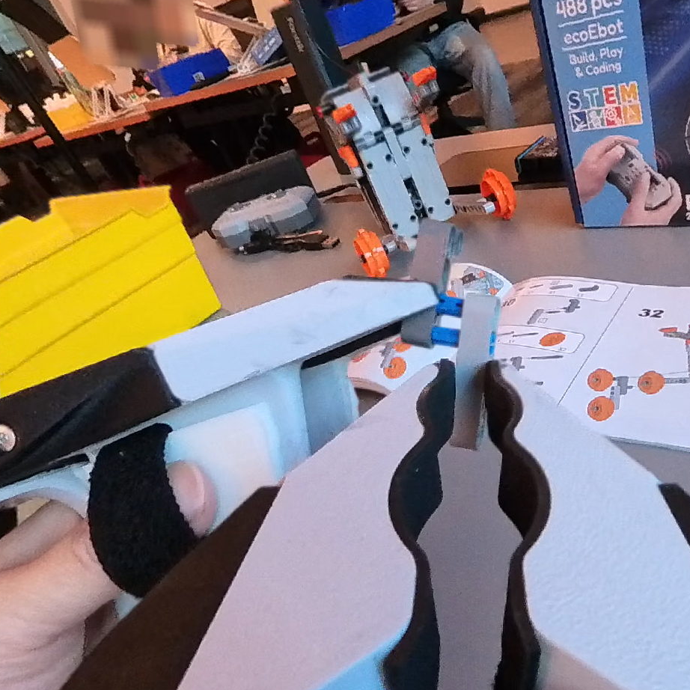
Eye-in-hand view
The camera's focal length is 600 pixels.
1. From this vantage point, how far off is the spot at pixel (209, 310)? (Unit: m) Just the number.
0.555
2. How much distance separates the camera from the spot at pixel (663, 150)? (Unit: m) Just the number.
0.349
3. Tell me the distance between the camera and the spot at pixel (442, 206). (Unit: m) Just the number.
0.506
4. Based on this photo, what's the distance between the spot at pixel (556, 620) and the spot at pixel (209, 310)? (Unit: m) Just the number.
0.508
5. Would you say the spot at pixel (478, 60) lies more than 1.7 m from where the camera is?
yes
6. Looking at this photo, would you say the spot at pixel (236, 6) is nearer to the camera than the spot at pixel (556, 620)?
no
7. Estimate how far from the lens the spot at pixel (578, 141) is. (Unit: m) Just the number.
0.387
